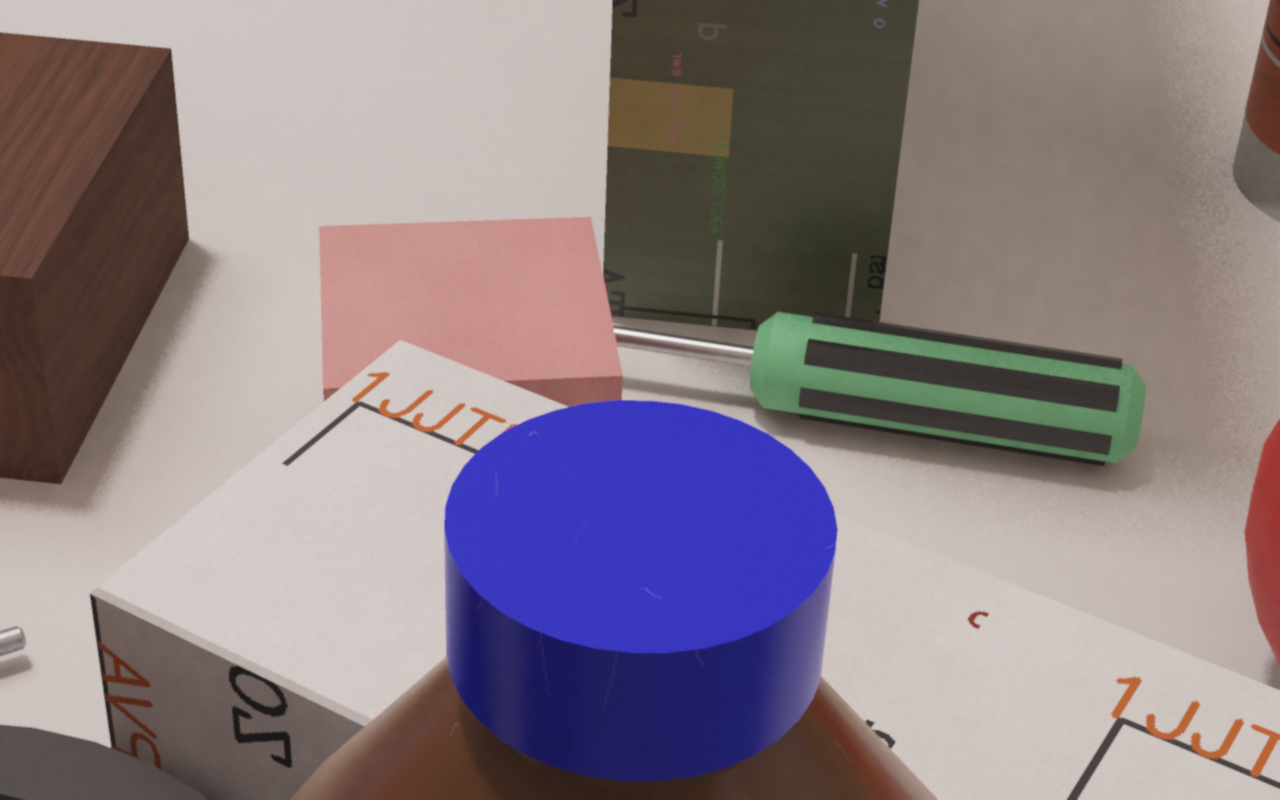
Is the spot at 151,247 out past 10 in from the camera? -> yes
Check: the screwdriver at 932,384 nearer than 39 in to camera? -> yes
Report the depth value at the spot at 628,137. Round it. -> 17 in
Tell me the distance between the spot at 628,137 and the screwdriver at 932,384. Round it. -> 3 in
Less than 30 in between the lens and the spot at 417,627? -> yes
